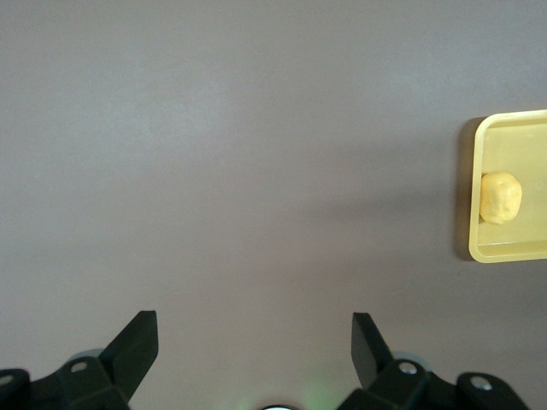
[request] Measure the potato seen at (x=500, y=196) to the tray seen at (x=513, y=137), straight line. Tell me briefly.
[reply] About 4.3 in.
[request] Longest visible extent of the potato? Tell me briefly.
[reply] Probably 3.5 in.
[request] How far is the tray from where the picture was taken? Tell me briefly.
[reply] Around 22.3 in.
[request] Checking: how far is the potato from my camera right now? Tell me briefly.
[reply] The potato sits about 21.7 in away.
